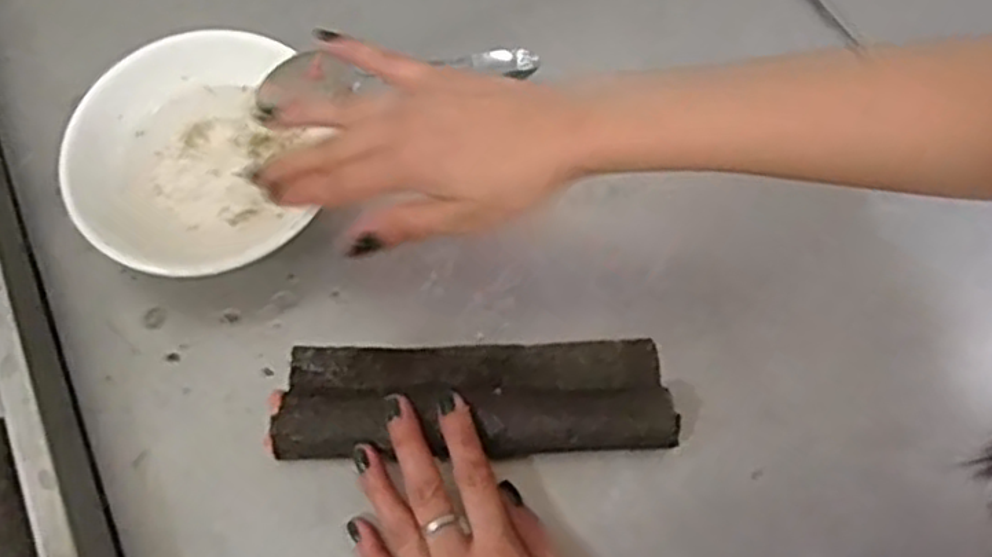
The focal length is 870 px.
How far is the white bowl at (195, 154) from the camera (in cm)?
48.7
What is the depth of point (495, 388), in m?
0.439
